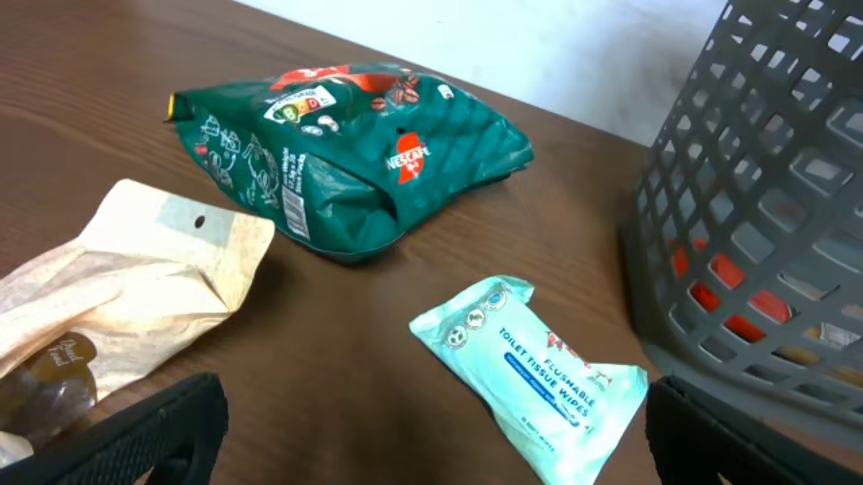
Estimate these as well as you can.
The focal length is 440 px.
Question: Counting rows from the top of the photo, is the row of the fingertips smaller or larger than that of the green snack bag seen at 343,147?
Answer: The row number is larger for the fingertips.

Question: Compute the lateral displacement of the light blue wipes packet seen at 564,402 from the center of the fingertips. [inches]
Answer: That's 2.6 in to the right.

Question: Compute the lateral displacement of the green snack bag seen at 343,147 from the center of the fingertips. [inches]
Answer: That's 2.3 in to the left.

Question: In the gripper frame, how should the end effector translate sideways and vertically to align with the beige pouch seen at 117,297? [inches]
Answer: The gripper should go 5.5 in to the left and 1.3 in down.

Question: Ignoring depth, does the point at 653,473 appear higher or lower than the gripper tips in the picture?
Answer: In the picture, the point at 653,473 appears lower than the gripper tips.

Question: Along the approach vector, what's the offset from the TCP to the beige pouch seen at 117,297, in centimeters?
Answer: The beige pouch seen at 117,297 is 9.1 cm ahead.

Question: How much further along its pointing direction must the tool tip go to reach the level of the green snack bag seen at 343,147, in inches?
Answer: About 8.0 in.

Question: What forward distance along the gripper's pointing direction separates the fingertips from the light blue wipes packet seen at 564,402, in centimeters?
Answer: Roughly 9.2 cm ahead of the tips.

